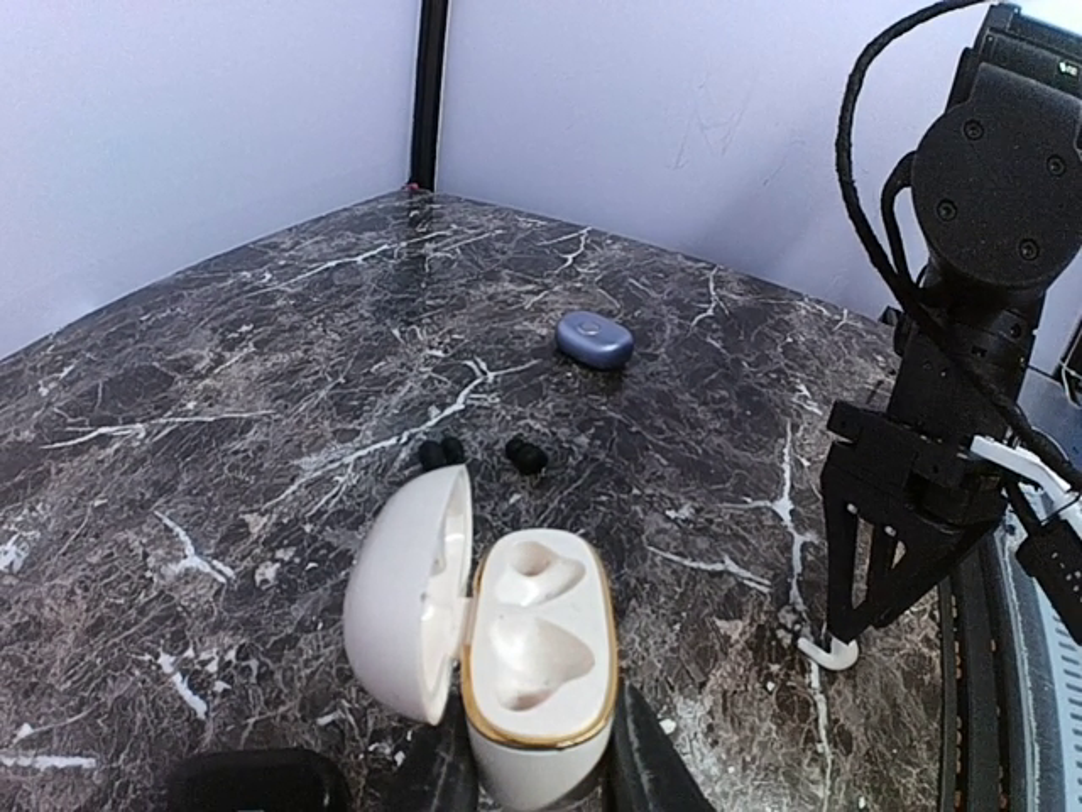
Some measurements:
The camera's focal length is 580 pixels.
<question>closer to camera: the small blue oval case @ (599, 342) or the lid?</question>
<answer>The lid, by the look of it.</answer>
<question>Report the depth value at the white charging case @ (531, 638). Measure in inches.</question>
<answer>Maybe 3.3 inches.</answer>
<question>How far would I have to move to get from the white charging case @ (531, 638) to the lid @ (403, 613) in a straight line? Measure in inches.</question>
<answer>I'd say 0.9 inches.</answer>
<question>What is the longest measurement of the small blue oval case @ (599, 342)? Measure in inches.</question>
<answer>Somewhere around 2.3 inches.</answer>
